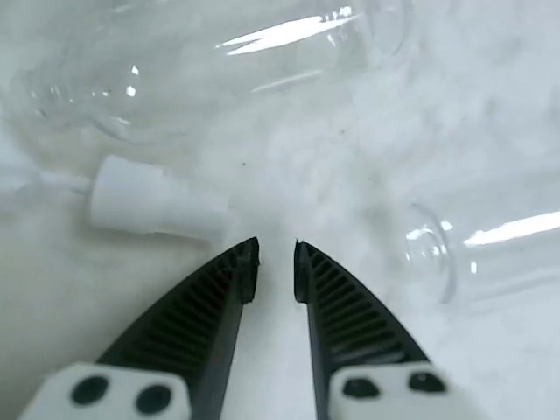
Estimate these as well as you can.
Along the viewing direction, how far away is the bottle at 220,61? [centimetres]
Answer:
Approximately 16.0 centimetres.
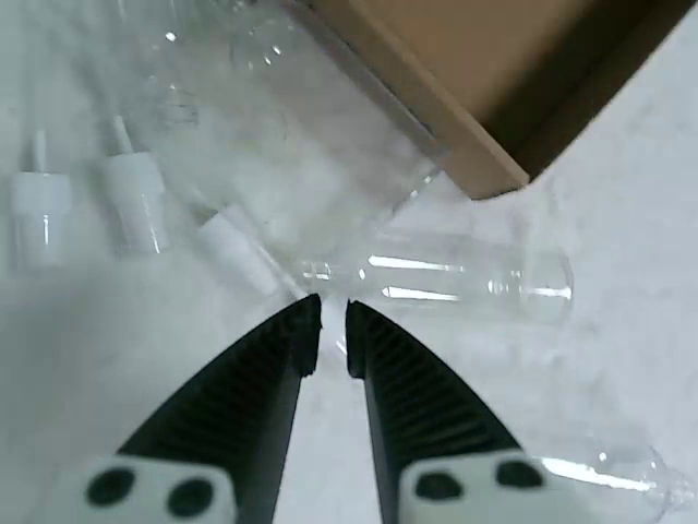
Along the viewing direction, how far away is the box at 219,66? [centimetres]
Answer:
Approximately 24.3 centimetres.
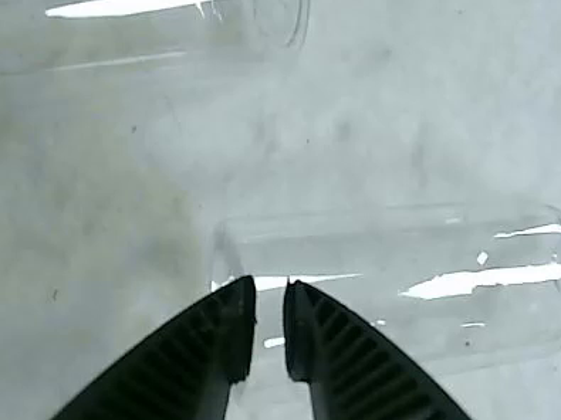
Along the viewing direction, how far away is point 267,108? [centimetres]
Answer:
Approximately 20.0 centimetres.
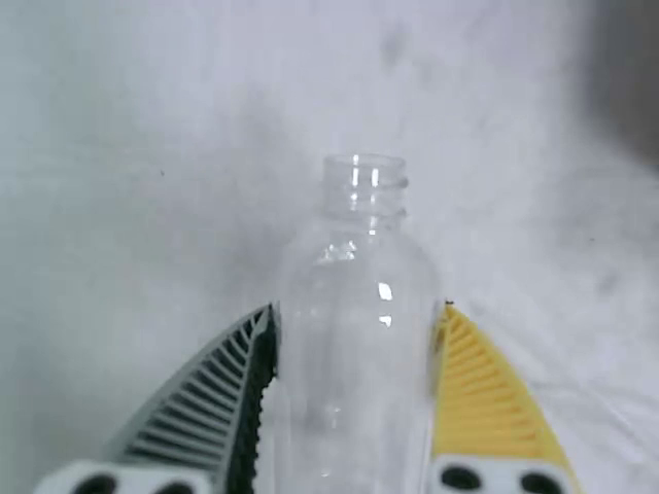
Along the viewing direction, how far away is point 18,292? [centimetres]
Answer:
Approximately 18.1 centimetres.
